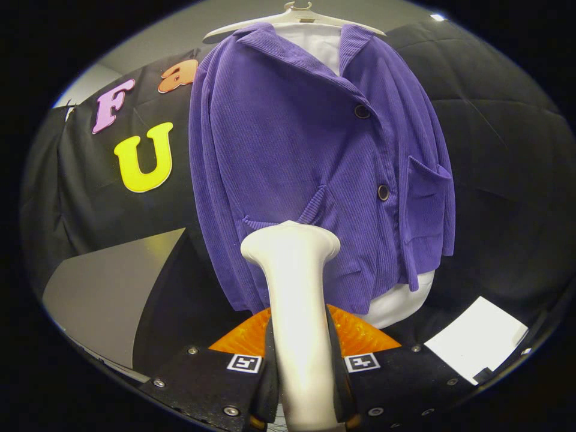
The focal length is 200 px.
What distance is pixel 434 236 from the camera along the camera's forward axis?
11.12 inches

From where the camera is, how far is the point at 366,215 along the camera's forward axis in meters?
0.24

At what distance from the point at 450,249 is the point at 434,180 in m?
0.21

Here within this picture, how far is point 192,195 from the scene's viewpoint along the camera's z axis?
0.76 meters

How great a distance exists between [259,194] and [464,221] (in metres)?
0.75

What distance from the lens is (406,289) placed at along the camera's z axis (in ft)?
0.98

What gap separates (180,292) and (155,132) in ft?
2.70

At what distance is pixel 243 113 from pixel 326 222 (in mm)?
195

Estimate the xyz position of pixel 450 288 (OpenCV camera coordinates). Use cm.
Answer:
(69.1, 35.0, 56.9)

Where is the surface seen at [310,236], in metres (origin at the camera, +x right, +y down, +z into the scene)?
(0.019, 0.020, 0.161)

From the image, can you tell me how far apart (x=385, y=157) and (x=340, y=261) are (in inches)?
7.08

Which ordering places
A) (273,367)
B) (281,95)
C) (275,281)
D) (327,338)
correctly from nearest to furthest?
(273,367), (327,338), (275,281), (281,95)

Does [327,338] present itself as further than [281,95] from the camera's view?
No

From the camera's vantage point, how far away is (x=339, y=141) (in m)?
0.23

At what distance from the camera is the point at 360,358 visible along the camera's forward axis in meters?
0.06

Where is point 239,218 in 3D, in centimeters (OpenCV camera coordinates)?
(-6.2, 0.4, 24.3)

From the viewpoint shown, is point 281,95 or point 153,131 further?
point 153,131

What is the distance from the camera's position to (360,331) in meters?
0.09

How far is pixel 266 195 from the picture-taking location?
242 mm

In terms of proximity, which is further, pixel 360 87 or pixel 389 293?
pixel 389 293

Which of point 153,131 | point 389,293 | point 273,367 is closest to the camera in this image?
point 273,367

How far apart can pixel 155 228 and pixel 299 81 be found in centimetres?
83.6

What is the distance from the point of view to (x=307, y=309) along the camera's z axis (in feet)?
0.34
